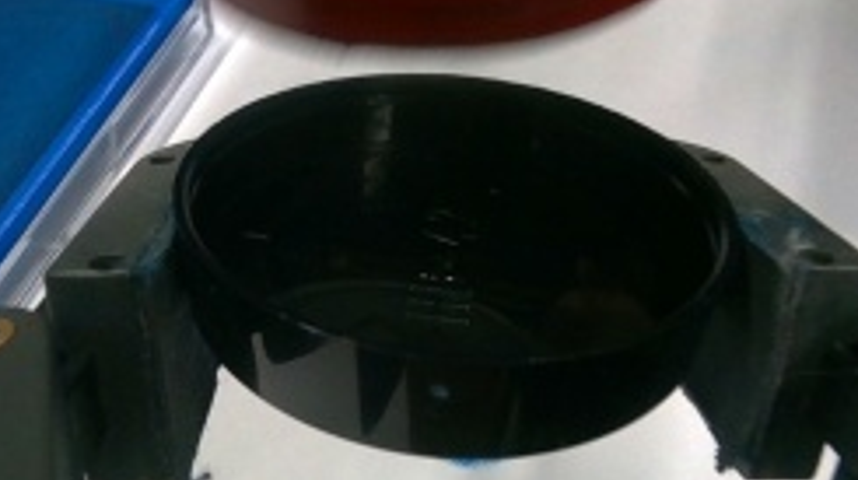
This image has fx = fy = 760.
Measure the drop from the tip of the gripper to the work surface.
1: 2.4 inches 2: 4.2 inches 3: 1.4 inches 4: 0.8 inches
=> 1: 2.4 inches
